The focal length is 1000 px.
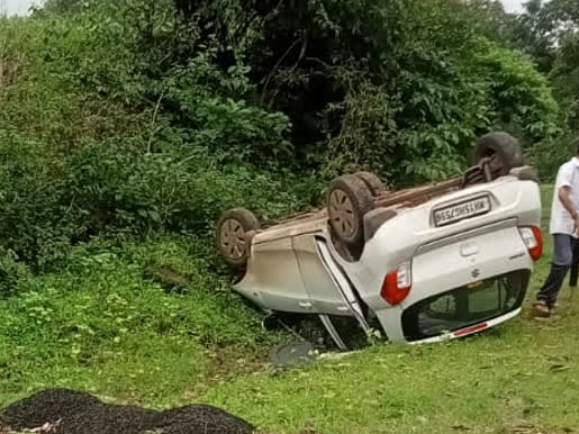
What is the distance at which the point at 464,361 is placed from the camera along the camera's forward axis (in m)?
7.81

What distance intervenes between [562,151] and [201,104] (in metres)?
29.9

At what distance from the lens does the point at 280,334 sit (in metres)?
10.2

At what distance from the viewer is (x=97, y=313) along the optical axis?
935 cm

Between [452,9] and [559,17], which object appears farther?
[559,17]

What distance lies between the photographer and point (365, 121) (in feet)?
44.5

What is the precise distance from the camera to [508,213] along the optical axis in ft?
28.1

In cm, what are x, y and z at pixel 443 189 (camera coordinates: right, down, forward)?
(147, -26, 956)

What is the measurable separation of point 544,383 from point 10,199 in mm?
6040

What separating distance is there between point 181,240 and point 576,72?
3413 centimetres

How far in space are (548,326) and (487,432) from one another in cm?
387

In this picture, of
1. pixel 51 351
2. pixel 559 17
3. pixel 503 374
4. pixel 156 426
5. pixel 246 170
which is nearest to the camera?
pixel 156 426

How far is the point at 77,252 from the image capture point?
10481mm

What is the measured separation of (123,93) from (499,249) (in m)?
6.02

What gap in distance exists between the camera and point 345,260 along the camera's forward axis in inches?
347

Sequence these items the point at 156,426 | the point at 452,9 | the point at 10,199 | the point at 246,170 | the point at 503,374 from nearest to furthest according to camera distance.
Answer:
the point at 156,426 < the point at 503,374 < the point at 10,199 < the point at 246,170 < the point at 452,9

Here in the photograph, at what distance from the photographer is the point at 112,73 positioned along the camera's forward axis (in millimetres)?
12929

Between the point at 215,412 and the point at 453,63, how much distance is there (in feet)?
33.4

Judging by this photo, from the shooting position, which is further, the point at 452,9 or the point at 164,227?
the point at 452,9

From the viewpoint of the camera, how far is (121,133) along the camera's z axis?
1222cm

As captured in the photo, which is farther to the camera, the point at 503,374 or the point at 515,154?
the point at 515,154

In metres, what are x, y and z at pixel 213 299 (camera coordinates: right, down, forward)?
(-0.80, 0.87, 10.47)

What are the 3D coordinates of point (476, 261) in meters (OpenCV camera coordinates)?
(1.57, 0.37, 8.46)
